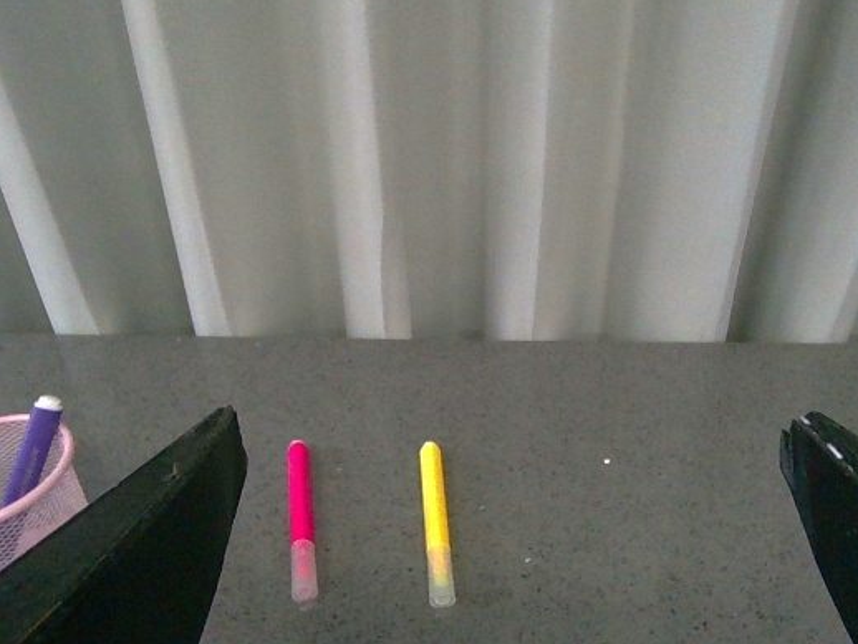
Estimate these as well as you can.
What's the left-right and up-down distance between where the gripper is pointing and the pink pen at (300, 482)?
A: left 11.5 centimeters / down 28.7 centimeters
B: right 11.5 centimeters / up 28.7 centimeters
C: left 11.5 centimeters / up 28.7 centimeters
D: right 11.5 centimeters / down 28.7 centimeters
A
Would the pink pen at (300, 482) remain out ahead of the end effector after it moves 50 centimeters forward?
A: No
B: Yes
A
